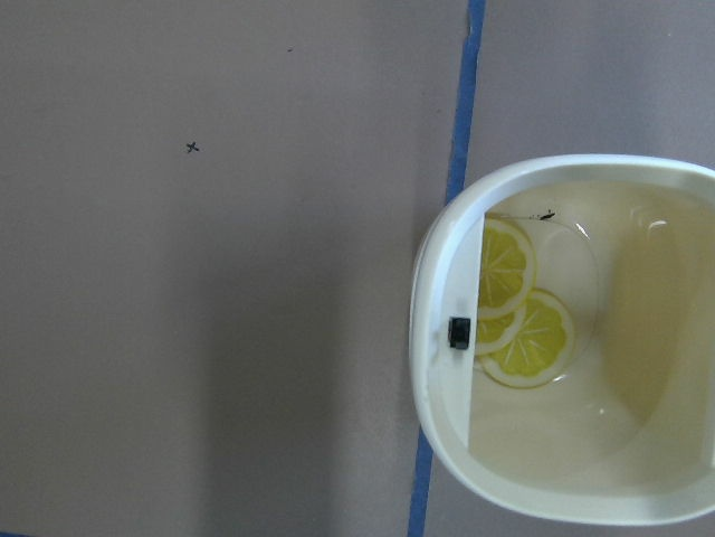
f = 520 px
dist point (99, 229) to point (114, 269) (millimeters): 27
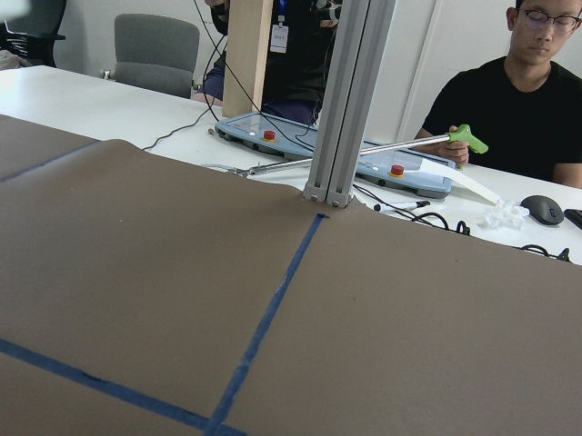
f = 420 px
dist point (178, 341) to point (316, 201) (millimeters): 316
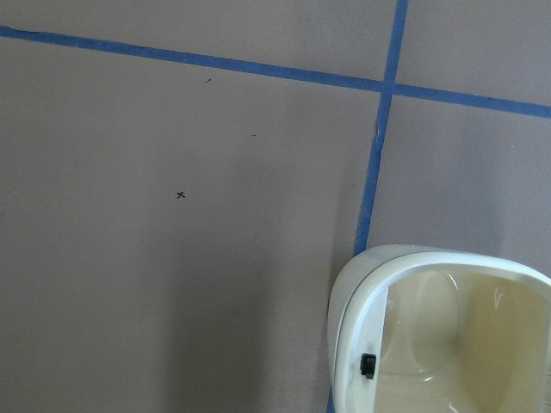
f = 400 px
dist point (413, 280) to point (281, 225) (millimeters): 124
